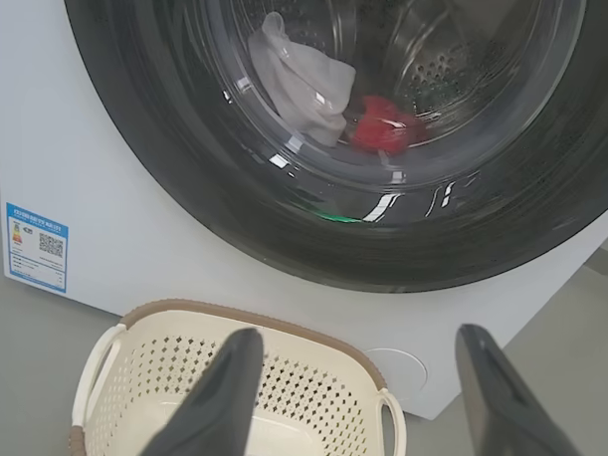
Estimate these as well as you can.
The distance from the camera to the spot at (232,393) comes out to 0.083 m.
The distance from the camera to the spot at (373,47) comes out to 0.520 m.
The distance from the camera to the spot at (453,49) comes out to 0.481 m.
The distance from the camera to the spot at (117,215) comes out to 0.554 m.
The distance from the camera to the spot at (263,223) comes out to 0.483 m.
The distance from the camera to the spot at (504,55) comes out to 0.452 m.
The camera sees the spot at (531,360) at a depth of 0.912 m.
